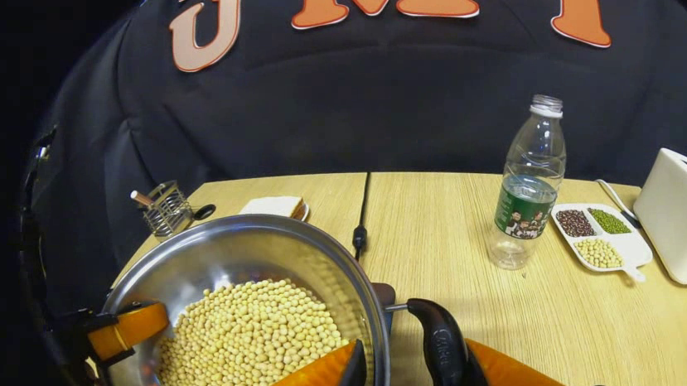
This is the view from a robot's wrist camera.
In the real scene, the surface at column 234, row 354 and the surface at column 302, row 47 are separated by 0.562 m, point to point.
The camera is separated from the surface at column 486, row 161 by 0.508 m.
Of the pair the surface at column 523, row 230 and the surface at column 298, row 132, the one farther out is the surface at column 298, row 132.
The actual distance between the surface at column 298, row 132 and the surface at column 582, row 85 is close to 0.631 m.
